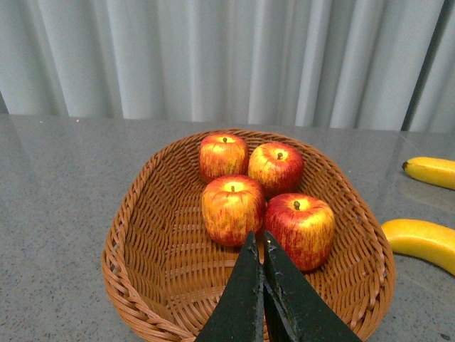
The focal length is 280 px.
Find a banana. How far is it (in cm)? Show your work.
Pixel: (429, 241)
Edges: (415, 256), (429, 222)
Apparent size = √((429 − 415)² + (256 − 222)²) = 37 px
Actual size ≈ 3.9 cm
Depth = focal length × actual size ÷ apparent size = 280 × 3.9 ÷ 37 = 29.5 cm
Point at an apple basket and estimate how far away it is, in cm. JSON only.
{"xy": [166, 273], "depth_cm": 26.5}
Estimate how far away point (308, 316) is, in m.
0.06
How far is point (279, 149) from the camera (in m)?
0.36
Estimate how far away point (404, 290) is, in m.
0.27
